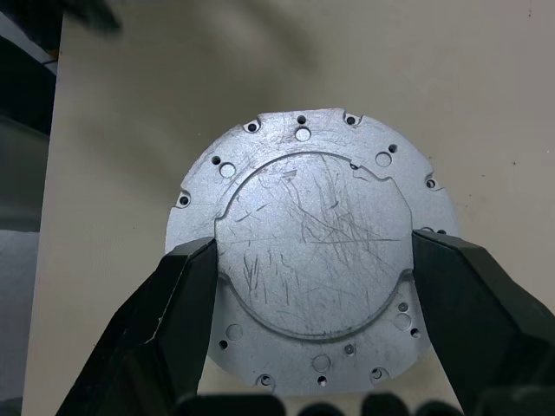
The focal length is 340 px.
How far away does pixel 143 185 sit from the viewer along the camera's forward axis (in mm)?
137

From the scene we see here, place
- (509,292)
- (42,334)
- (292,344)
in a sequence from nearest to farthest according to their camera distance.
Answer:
(509,292)
(292,344)
(42,334)

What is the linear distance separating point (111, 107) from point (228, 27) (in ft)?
0.202

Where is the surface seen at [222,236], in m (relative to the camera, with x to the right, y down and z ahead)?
(-0.015, 0.008, 0.101)

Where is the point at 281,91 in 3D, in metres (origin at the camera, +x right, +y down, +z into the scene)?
(0.003, -0.050, 0.146)

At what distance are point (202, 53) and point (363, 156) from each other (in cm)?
9.0

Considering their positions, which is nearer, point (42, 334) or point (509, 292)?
point (509, 292)

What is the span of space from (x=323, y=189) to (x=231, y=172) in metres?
0.029

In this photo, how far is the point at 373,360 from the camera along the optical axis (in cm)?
9.3

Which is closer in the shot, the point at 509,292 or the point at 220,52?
the point at 509,292

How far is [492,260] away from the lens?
0.072m

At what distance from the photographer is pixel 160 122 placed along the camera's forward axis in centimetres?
14.1

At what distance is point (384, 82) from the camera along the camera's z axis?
0.150 m

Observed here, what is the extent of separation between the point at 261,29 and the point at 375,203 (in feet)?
0.326

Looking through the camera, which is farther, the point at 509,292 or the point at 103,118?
the point at 103,118

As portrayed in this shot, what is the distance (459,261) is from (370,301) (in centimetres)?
2.8

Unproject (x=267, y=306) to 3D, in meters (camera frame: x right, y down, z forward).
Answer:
(-0.002, 0.027, 0.095)

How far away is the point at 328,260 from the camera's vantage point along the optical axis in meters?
0.097

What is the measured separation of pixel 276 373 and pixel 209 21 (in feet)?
0.469

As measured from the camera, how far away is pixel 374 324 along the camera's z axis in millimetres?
94

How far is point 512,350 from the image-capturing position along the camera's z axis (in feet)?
0.200

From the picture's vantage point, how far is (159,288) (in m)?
0.069

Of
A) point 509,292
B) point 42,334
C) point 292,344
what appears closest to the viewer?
point 509,292
